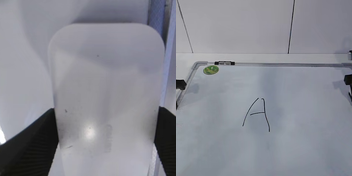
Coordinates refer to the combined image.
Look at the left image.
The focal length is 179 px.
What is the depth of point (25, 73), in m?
0.134
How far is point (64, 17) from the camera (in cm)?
11.6
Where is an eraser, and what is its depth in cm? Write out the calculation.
Position in the image: (107, 65)
Endpoints: (54, 99), (159, 99)
Size in pixels = 159 - 54 = 105 px
Physical size ~ 6.0 cm
Distance = focal length * physical size / size in pixels = 179 * 6.0 / 105 = 10.2 cm
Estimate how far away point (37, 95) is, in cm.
14.3
